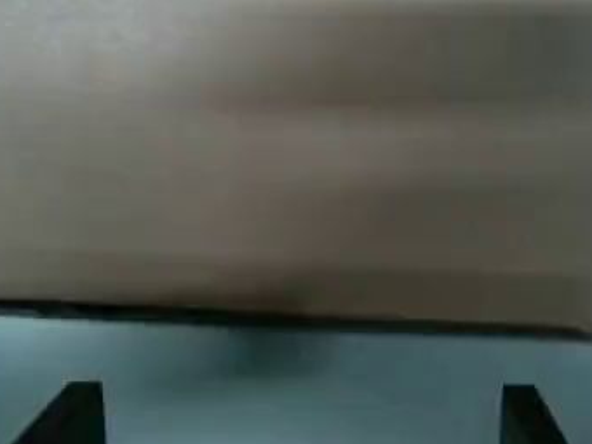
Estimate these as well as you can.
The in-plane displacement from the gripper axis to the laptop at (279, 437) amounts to 1 centimetre left and 3 centimetres down.
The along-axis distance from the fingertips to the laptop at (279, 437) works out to 4 centimetres.
